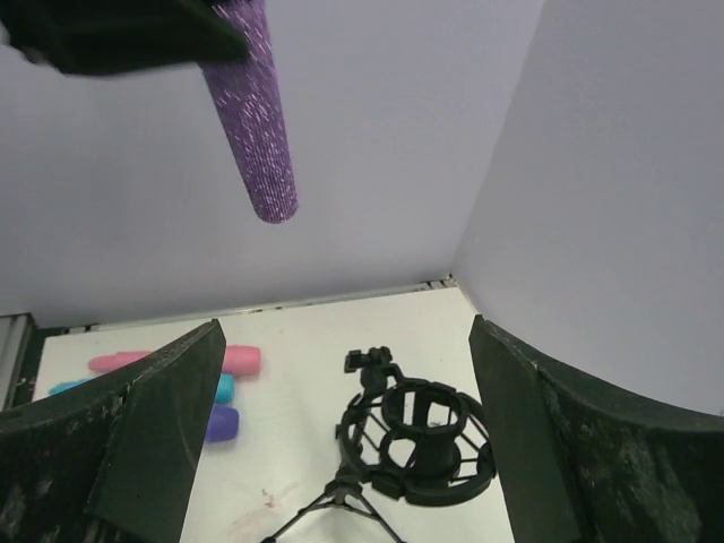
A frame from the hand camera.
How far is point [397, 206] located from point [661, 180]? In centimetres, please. Around 39.2 centimetres.
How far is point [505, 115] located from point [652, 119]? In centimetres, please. Around 25.5 centimetres.
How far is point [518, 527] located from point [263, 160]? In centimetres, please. Around 25.2 centimetres.
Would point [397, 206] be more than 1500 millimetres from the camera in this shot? no
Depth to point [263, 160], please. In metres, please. I'd say 0.291 metres.
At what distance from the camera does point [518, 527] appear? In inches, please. 4.2 inches, roughly.
